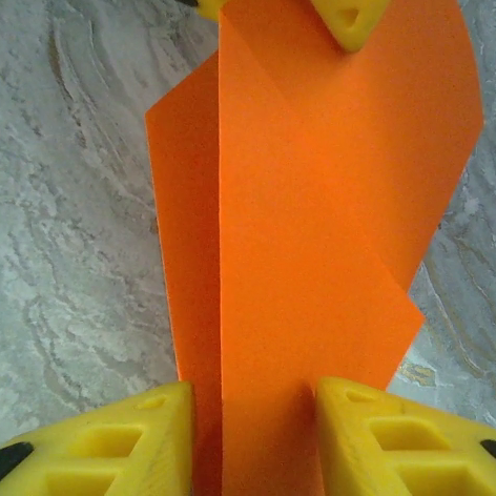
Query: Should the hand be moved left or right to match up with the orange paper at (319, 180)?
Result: Right
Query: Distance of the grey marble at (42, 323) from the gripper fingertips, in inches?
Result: About 2.1 in
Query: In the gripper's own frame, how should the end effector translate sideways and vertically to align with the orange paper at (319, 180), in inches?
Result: Right: 0.6 in, up: 1.8 in
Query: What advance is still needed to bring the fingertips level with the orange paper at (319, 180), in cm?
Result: About 2.3 cm
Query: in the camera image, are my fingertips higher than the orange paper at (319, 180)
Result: No
